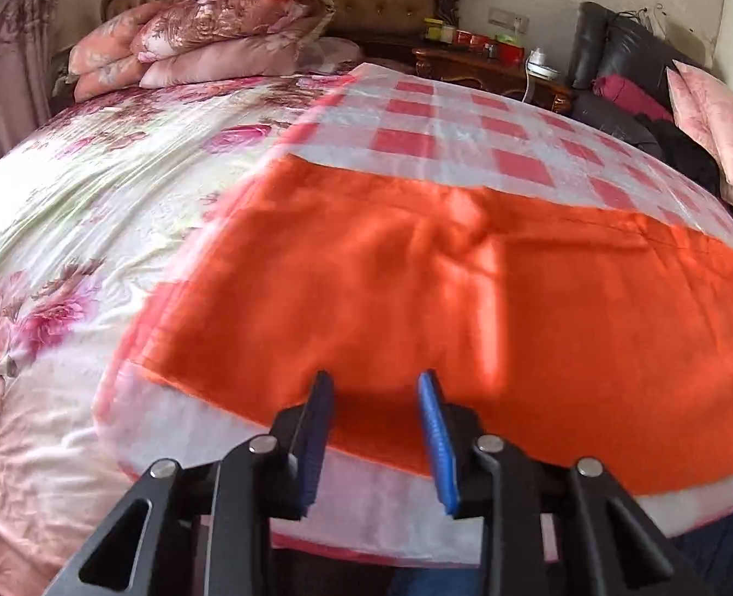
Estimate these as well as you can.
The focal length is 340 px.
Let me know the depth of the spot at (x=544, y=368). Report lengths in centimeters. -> 13.6 cm, roughly.
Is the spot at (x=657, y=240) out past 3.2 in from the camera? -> yes
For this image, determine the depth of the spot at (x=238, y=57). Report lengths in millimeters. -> The camera is 804 mm from the spot at (x=238, y=57).
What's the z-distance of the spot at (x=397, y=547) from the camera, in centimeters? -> Looks like 9.4 cm.
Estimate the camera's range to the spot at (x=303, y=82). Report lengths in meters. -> Approximately 0.828 m.
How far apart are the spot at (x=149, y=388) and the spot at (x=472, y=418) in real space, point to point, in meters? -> 0.129 m
